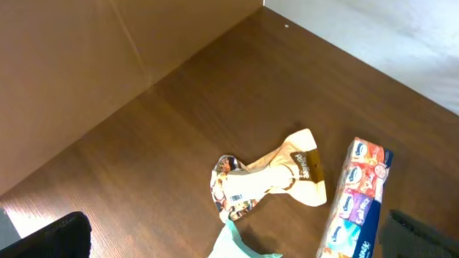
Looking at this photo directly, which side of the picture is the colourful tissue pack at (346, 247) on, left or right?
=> right
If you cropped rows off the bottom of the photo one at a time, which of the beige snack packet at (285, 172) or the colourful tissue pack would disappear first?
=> the colourful tissue pack
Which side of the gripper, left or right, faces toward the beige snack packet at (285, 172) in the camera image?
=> right
